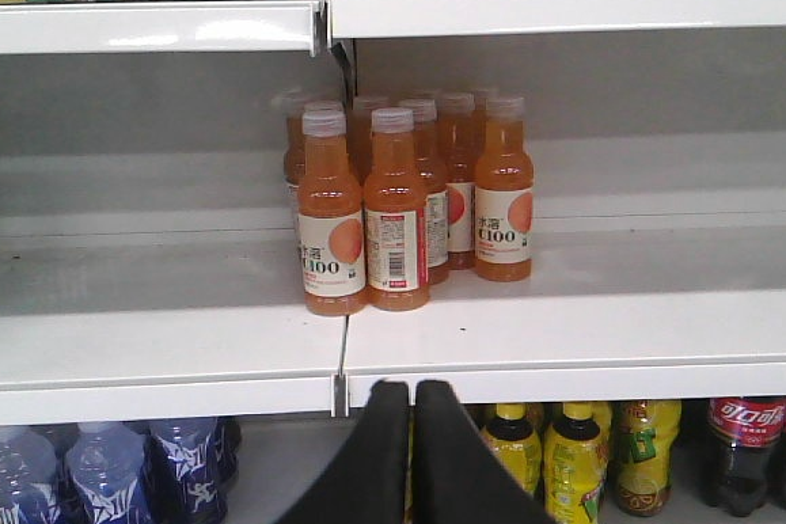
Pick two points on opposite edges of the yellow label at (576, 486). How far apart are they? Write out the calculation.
Physical size ≈ 5.6 cm
Opposite edges: (545, 484), (600, 489)
Apparent size = sqrt((600 - 545)^2 + (489 - 484)^2) = 55 px
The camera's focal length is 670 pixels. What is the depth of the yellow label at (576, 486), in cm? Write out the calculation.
Distance = focal length * physical size / apparent size = 670 * 5.6 / 55 = 68.2 cm
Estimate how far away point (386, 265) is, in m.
0.661
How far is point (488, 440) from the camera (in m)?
0.695
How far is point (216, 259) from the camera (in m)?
0.819
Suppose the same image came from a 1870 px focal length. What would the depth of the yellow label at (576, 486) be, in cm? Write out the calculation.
Distance = focal length * physical size / apparent size = 1870 * 5.6 / 55 = 190.4 cm
